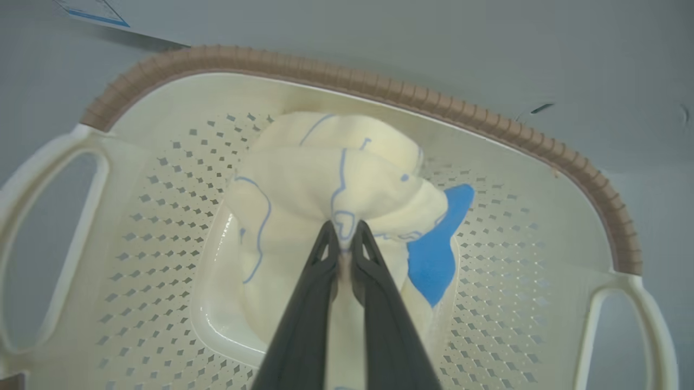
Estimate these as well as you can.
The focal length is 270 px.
For the log: distance between the basket at <380, 90> and the point at <584, 229>? (in m) Round it. 0.13
Would you say the point at <511, 324> or the basket at <380, 90> is farther from the camera? point at <511, 324>
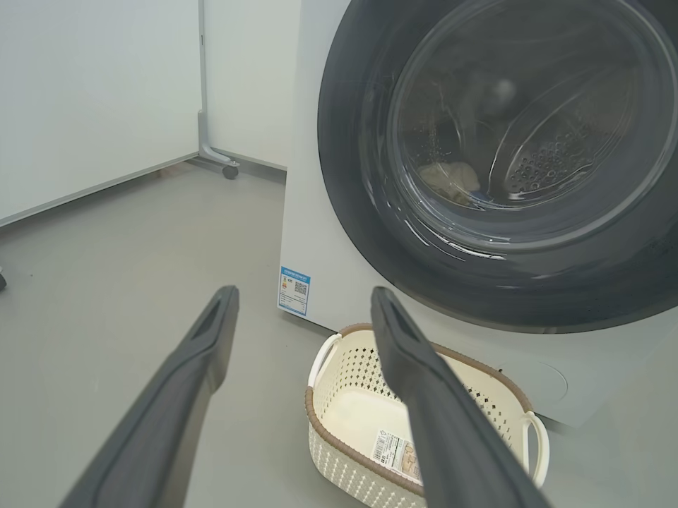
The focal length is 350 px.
For the log: distance between the point at <3, 264> and the washing machine door at <354, 176>? (in m) Round it. 0.95
Would you say the washing machine door at <354, 176> or the point at <3, 264> is farther from the camera? point at <3, 264>
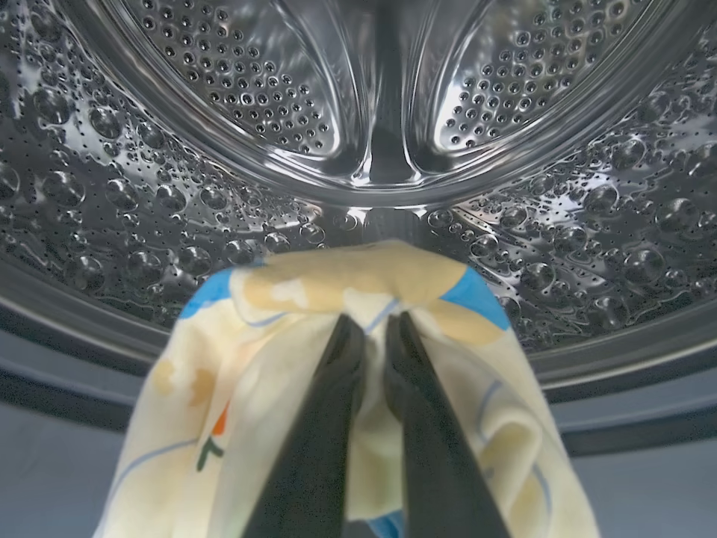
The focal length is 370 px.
For the log: distance between the point at <94, 456> and the point at <78, 384>? (in m) Round it. 0.03
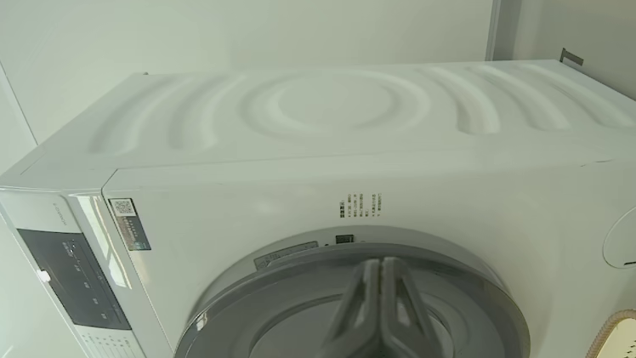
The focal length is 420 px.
For the log: distance between the point at <76, 150> and the point at <60, 12>? (in m) Round it. 0.59
